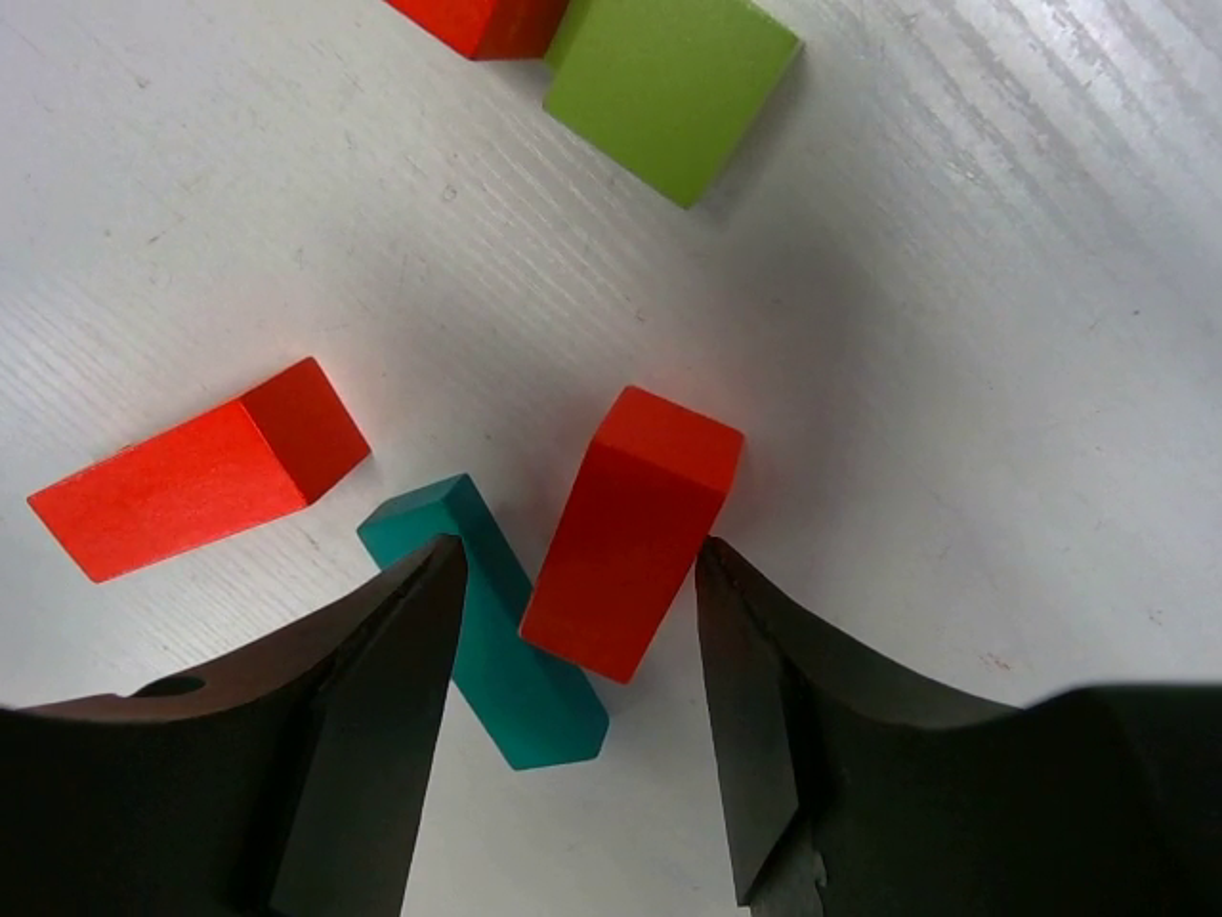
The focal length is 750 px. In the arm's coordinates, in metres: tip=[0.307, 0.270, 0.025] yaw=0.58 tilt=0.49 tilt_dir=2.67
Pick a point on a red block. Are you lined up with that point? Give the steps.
Red block: pixel (264, 453)
Spot straight below the gripper: (580, 552)
Gap right in the picture ≈ -0.061 m
Gap up in the picture ≈ 0.018 m
Picture right, in the arm's axes = (cos(yaw), sin(yaw)) = (cos(0.58), sin(0.58)) = (0.836, 0.548)
Picture up, in the arm's axes = (-sin(yaw), cos(yaw)) = (-0.548, 0.836)
Move = gap right × picture right + gap up × picture up = -0.061 × (0.836, 0.548) + 0.018 × (-0.548, 0.836) = (-0.061, -0.018) m
Goal = tip + move = (0.307, 0.270) + (-0.061, -0.018) = (0.246, 0.252) m
Distance to move = √((-0.061)² + (-0.018)²) = 0.064 m
Lined up (within 0.02 m)? 0.064 ≥ 0.02, so no
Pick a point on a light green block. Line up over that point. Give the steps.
Light green block: pixel (663, 81)
Spot straight below the gripper: (580, 552)
Gap right in the picture ≈ 0.017 m
Gap up in the picture ≈ 0.084 m
Picture right, in the arm's axes = (cos(yaw), sin(yaw)) = (cos(0.58), sin(0.58)) = (0.836, 0.548)
Picture up, in the arm's axes = (-sin(yaw), cos(yaw)) = (-0.548, 0.836)
Move = gap right × picture right + gap up × picture up = 0.017 × (0.836, 0.548) + 0.084 × (-0.548, 0.836) = (-0.032, 0.080) m
Goal = tip + move = (0.307, 0.270) + (-0.032, 0.080) = (0.275, 0.350) m
Distance to move = √((-0.032)² + 0.080²) = 0.086 m
Lined up before moving (within 0.02 m)? 0.086 ≥ 0.02, so no
